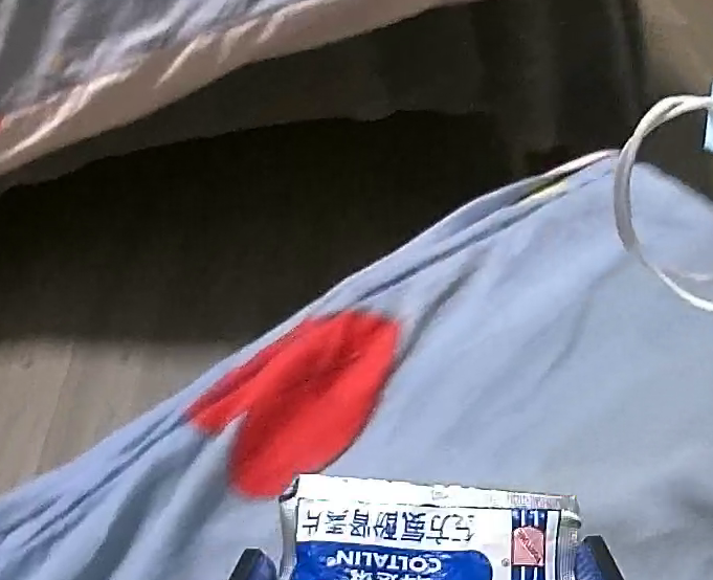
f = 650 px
depth from camera for the spot at pixel 355,462
Reply in plain English.

In camera coordinates, the spot at pixel 355,462 has a depth of 9.3 inches.

Need the closer of the spot at pixel 171,81 and the spot at pixel 149,427 to the camera. Reply in plain English.

Comparing how far the spot at pixel 171,81 and the spot at pixel 149,427 are from the camera, the nearer is the spot at pixel 149,427.

Could you figure out which of the spot at pixel 311,195 and the spot at pixel 198,71 is farther away? Reply in plain English.

When the spot at pixel 311,195 and the spot at pixel 198,71 are compared by camera distance, the farther is the spot at pixel 311,195.

I want to know how far the spot at pixel 149,427 is from the spot at pixel 355,462. Reply in plain English.

The Euclidean distance from the spot at pixel 149,427 to the spot at pixel 355,462 measures 3.4 inches.

Camera distance of the spot at pixel 143,516? Reply in plain English.

The depth of the spot at pixel 143,516 is 8.8 inches.

How far away from the viewer does the spot at pixel 44,572 sit? Reply in plain English.

The image puts the spot at pixel 44,572 at a depth of 8.3 inches.

distance from the spot at pixel 311,195 to the spot at pixel 143,516? Reply in plain English.

The distance of the spot at pixel 311,195 from the spot at pixel 143,516 is about 21.2 inches.

